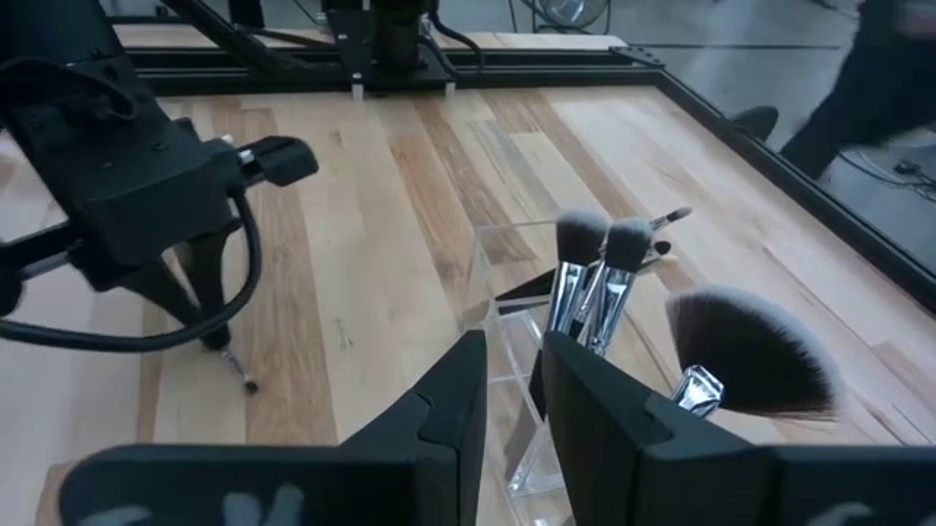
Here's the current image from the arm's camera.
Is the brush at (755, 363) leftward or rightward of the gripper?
Right.
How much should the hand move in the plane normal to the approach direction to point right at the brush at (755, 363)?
9.3 cm right and 3.8 cm down.
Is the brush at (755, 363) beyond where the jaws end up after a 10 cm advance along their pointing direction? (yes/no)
No.
